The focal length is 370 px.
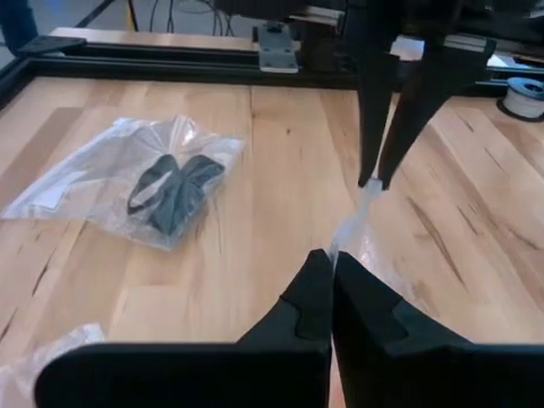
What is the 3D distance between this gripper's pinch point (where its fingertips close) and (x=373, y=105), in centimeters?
10.3

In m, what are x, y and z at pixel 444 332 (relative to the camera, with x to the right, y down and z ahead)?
(0.029, 0.022, 0.060)

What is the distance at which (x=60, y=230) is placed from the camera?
291mm

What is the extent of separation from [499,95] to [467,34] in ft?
1.41

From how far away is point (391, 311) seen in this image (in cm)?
6.8

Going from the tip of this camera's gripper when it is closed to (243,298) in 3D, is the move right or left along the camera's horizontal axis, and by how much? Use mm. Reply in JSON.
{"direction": "left", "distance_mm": 37}

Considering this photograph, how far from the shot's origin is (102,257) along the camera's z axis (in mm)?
272

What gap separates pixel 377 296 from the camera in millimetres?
74

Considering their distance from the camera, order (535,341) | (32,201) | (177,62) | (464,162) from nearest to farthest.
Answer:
(535,341), (32,201), (464,162), (177,62)

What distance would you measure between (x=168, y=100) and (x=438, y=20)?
0.36 metres

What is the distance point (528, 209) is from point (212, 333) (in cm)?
31.0

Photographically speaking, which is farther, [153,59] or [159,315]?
[153,59]

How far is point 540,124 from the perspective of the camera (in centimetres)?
46.2

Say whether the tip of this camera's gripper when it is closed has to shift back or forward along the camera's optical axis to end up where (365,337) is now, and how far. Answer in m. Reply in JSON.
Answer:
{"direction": "back", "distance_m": 0.043}

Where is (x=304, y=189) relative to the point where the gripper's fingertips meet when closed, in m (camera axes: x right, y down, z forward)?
(0.012, -0.033, 0.231)

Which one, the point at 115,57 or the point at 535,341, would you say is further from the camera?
the point at 115,57

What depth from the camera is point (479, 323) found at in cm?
24.0

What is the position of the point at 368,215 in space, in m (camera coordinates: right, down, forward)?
(0.085, 0.010, 0.316)

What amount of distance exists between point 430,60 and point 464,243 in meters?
0.18

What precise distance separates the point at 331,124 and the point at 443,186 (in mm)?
149

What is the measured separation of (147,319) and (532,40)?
10.18 inches

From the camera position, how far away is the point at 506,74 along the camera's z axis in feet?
1.77

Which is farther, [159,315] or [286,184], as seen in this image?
[286,184]

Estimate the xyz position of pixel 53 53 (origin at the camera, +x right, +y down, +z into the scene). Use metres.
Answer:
(-0.281, -0.194, 0.493)

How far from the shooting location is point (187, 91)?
0.47 m

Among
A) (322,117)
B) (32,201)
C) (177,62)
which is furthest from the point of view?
(177,62)

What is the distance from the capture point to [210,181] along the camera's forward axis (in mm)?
318
